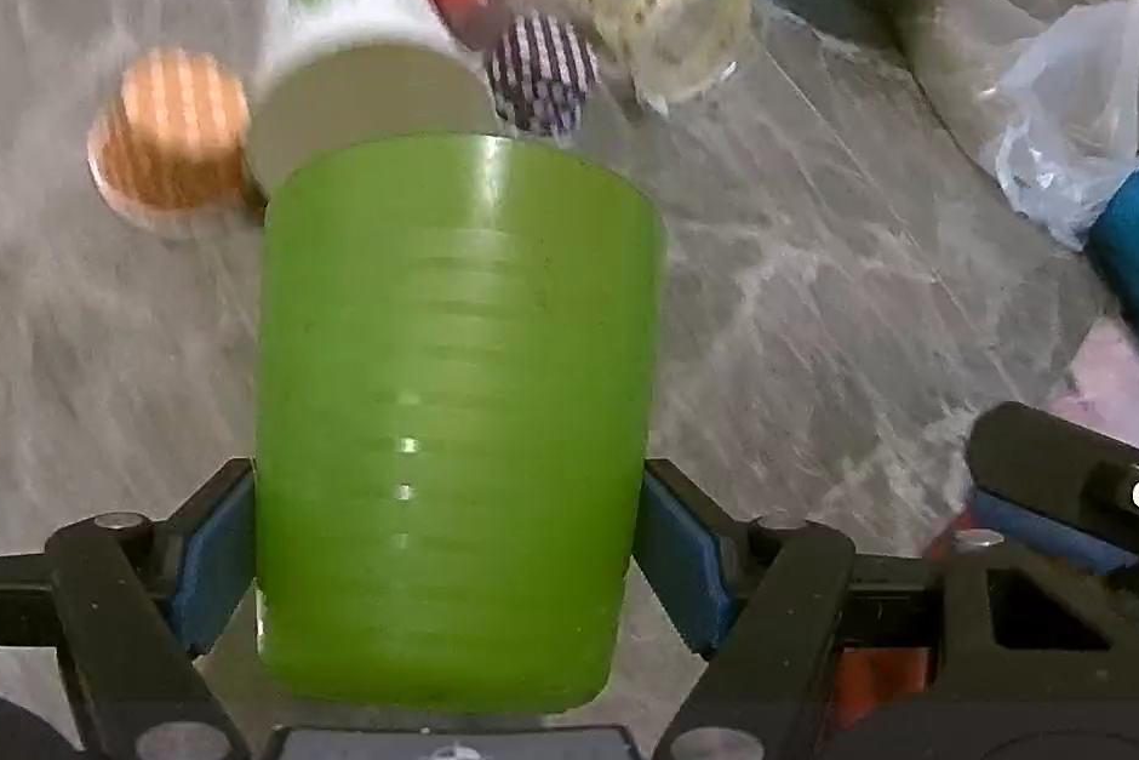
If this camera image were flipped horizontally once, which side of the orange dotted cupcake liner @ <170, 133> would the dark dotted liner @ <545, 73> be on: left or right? Left.
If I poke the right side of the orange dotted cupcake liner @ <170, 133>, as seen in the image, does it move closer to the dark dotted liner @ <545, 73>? No.
